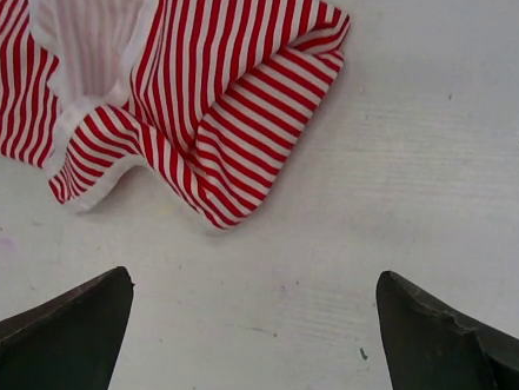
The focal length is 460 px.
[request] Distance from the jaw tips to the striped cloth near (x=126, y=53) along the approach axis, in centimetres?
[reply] 22.1 cm.
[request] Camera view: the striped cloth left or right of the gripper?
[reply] Left.
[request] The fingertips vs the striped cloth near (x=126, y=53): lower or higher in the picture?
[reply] Lower.
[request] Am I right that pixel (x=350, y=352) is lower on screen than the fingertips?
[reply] Yes.
